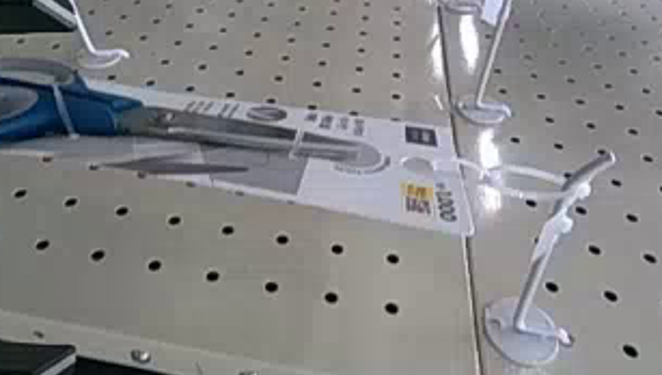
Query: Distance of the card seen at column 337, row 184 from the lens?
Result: Depth: 14.9 centimeters.
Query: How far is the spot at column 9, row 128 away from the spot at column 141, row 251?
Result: Looks like 9.5 centimeters.
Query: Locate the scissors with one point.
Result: column 1, row 115
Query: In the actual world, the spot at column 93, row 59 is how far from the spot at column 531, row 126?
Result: ~31.8 centimeters
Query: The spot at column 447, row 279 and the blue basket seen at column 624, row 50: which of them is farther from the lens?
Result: I can't spot any blue basket.
